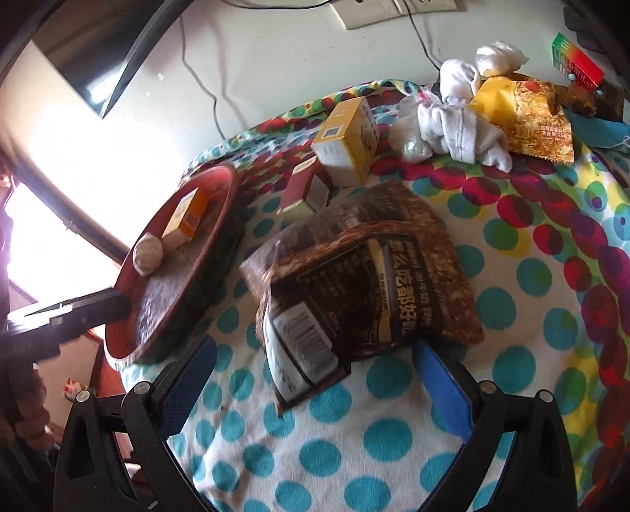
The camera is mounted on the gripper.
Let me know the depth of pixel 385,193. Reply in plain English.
It's 13.2 cm away.
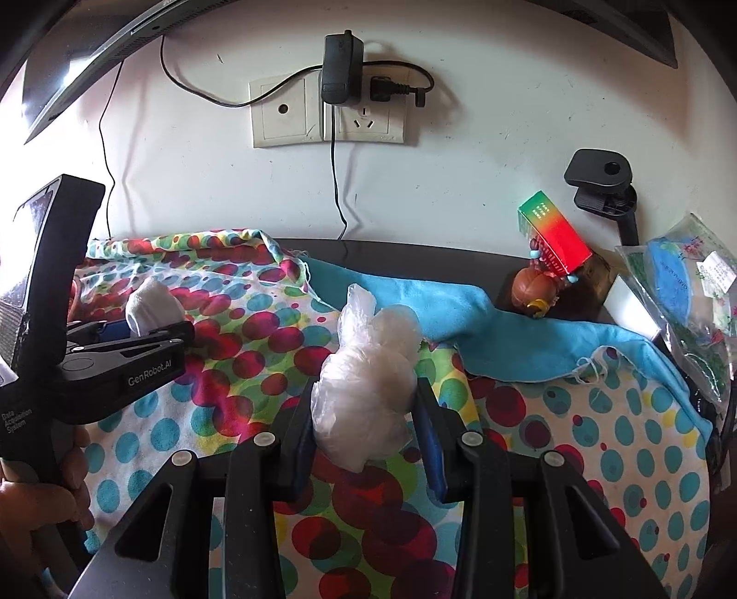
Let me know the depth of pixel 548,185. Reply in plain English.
It's 26.0 cm away.
